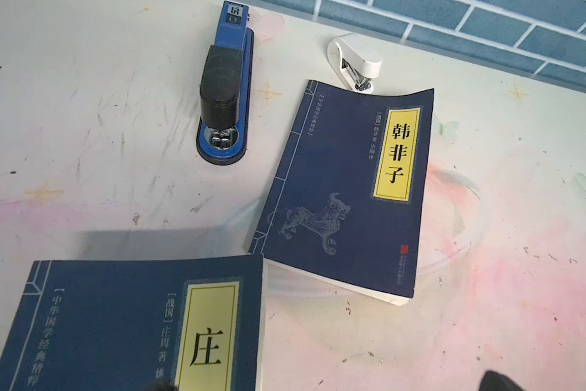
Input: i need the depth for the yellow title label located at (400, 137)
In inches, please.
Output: 11.6 inches
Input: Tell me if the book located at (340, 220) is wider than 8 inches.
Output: Nope
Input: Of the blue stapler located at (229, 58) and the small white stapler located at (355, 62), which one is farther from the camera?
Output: The small white stapler
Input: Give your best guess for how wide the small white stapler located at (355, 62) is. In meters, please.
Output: 0.043 meters
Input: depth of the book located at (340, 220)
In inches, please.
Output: 10.4 inches
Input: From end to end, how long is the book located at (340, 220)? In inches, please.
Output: 7.1 inches
